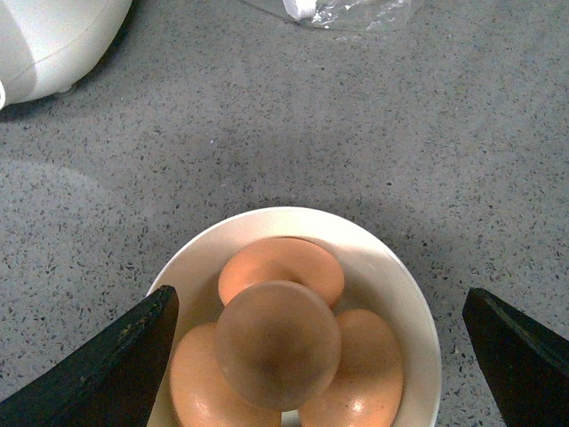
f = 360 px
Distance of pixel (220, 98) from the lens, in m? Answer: 0.250 metres
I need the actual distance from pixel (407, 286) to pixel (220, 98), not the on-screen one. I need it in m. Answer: 0.182 metres
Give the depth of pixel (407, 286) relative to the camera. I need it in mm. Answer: 140 millimetres
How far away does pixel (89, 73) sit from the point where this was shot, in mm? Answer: 264 millimetres
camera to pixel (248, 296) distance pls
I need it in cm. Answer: 11.0 centimetres
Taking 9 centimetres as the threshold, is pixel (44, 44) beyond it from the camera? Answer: yes
